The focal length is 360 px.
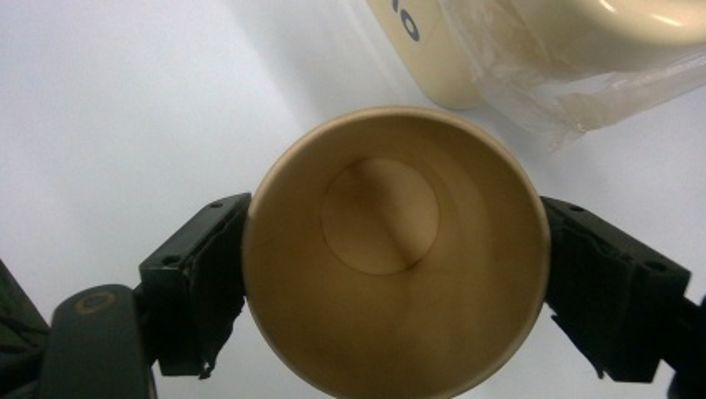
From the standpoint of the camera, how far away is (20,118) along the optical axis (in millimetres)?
207

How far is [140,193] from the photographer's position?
8.34 inches

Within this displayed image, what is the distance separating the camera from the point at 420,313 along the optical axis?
11.7cm

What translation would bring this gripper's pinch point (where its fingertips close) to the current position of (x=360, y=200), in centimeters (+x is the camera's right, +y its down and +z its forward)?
(-0.5, -0.6, 4.4)

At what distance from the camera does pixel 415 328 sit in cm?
10.8

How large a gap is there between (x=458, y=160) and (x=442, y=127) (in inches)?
0.72

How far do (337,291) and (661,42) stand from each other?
0.354 feet

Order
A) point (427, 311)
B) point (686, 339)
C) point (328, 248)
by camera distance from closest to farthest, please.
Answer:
point (686, 339)
point (427, 311)
point (328, 248)

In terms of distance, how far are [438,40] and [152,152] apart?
16.9cm

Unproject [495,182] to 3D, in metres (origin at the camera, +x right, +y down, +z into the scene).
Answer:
(0.035, -0.004, 0.090)

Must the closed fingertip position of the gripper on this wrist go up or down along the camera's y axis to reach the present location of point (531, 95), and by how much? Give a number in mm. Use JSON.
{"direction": "up", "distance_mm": 38}

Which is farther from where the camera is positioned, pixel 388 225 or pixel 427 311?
pixel 388 225

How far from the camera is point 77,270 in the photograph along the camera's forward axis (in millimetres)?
215

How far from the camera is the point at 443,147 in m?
0.094

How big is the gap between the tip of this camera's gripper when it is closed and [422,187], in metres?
0.044

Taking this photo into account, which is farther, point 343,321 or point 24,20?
point 24,20

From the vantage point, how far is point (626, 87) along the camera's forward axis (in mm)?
107

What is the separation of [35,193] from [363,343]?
0.731 ft

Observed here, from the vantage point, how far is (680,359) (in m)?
0.063

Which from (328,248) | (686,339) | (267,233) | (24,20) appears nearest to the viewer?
(686,339)

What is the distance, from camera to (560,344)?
0.224 m

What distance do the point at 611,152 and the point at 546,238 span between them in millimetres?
177

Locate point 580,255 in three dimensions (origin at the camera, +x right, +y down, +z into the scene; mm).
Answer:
(48, 12, 76)

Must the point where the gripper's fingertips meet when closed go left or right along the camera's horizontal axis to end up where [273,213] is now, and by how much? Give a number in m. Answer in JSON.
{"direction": "left", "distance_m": 0.029}

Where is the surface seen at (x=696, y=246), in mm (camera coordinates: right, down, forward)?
(212, 29, 221)

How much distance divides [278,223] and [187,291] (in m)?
0.036

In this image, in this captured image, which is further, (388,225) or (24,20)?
(24,20)
